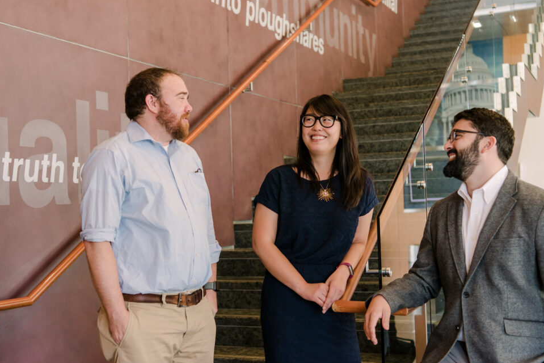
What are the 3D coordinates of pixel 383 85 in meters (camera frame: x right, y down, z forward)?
(1.28, -1.11, 7.22)

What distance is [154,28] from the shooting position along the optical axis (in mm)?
4310

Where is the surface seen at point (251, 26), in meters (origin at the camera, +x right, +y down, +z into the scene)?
(-0.18, -1.37, 5.53)

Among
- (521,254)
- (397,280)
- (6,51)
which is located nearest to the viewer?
(521,254)

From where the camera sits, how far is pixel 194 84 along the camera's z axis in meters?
4.74

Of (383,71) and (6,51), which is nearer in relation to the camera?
(6,51)

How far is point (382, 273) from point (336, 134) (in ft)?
2.14

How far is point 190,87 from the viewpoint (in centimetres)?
469

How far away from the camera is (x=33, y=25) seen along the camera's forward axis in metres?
3.31

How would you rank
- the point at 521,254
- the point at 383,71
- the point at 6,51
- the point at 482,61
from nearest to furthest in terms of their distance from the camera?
the point at 521,254
the point at 6,51
the point at 482,61
the point at 383,71

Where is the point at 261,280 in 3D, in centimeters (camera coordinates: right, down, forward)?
(-8, 70, 441)

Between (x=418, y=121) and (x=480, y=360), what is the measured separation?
14.0 ft

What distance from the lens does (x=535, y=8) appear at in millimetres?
7038

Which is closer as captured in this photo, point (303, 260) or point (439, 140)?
point (303, 260)

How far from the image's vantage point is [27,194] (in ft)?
10.6

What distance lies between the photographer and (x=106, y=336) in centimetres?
212

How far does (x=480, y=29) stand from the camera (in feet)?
18.4

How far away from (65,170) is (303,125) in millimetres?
1591

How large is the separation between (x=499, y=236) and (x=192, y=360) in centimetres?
118

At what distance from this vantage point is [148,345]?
6.96ft

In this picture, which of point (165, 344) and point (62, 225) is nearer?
point (165, 344)

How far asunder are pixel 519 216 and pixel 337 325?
2.61 feet

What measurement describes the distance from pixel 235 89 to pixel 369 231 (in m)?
2.60
